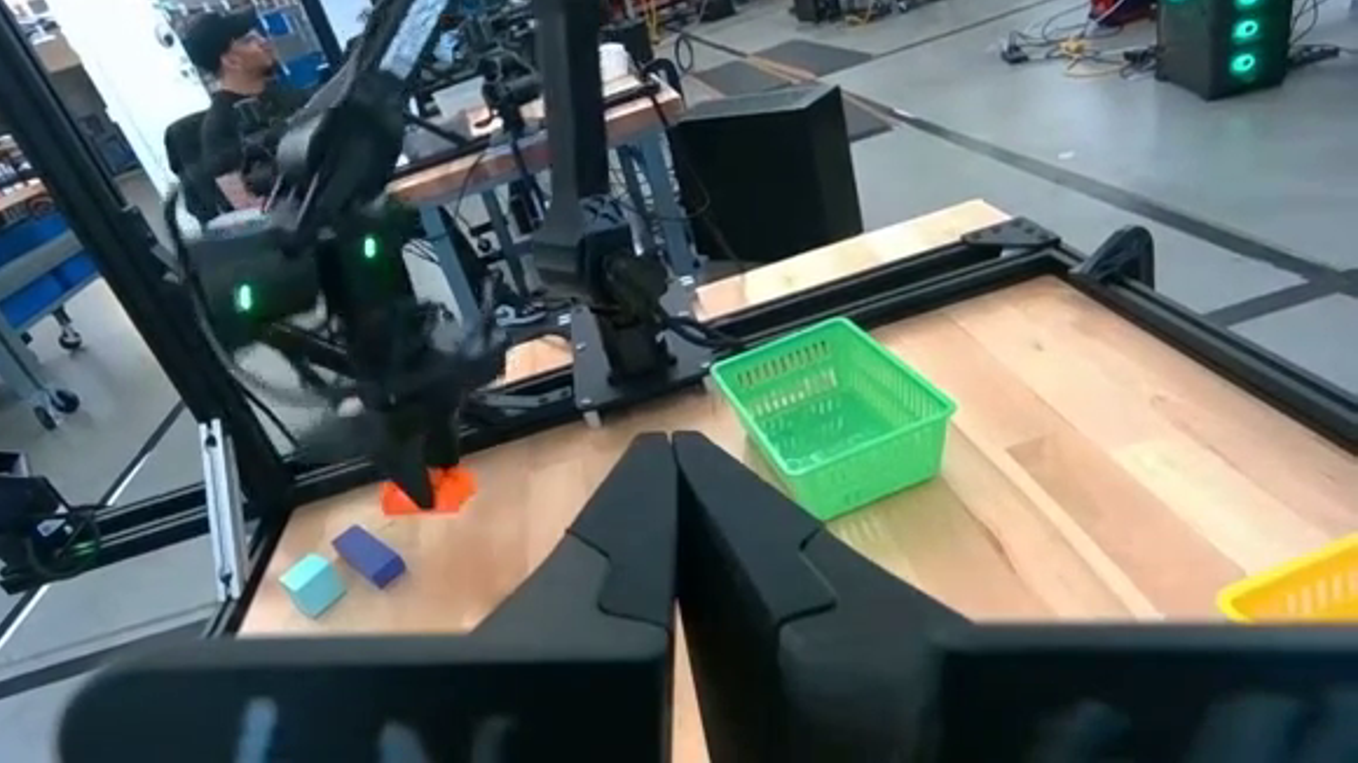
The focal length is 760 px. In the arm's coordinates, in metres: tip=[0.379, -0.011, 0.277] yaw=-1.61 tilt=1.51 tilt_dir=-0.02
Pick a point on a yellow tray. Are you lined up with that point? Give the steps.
Yellow tray: at (1302, 590)
Going straight down, the gripper lands: below the picture
Offset right in the picture ≈ 0.210 m
Offset up in the picture ≈ 0.140 m
Picture right, in the arm's axes = (cos(yaw), sin(yaw)) = (cos(-1.61), sin(-1.61)) = (-0.039, -0.999)
Picture up, in the arm's axes = (-sin(yaw), cos(yaw)) = (0.999, -0.039)
Move = offset right × picture right + offset up × picture up = 0.210 × (-0.039, -0.999) + 0.140 × (0.999, -0.039) = (0.132, -0.215) m
Goal = tip + move = (0.379, -0.011) + (0.132, -0.215) = (0.511, -0.226) m
Distance to move = √(0.132² + (-0.215)²) = 0.252 m
Lined up (within 0.02 m)? 0.252 ≥ 0.02, so no
